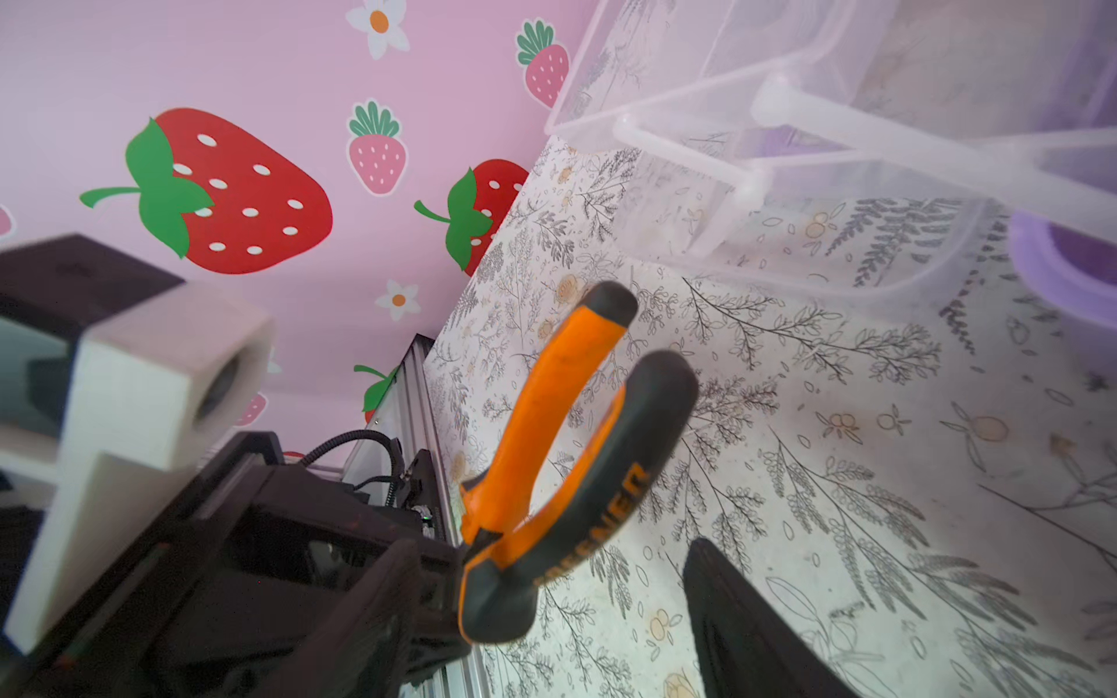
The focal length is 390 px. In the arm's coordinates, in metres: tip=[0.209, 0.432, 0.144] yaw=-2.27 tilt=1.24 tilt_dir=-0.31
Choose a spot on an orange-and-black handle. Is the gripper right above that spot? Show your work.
Orange-and-black handle: at (521, 554)
Where the gripper would land: (547, 563)
Error right in the picture ≈ -0.003 m
Error up in the picture ≈ 0.002 m
Picture right, in the arm's axes = (cos(yaw), sin(yaw)) = (cos(-2.27), sin(-2.27)) = (-0.644, -0.765)
Picture up, in the arm's axes = (-sin(yaw), cos(yaw)) = (0.765, -0.644)
Move = error right × picture right + error up × picture up = -0.003 × (-0.644, -0.765) + 0.002 × (0.765, -0.644) = (0.003, 0.001) m
Target = tip + move = (0.209, 0.432) + (0.003, 0.001) = (0.212, 0.433) m
Distance to move = √(0.003² + 0.001²) = 0.003 m
Lined up (within 0.02 m)? 0.003 < 0.02, so yes
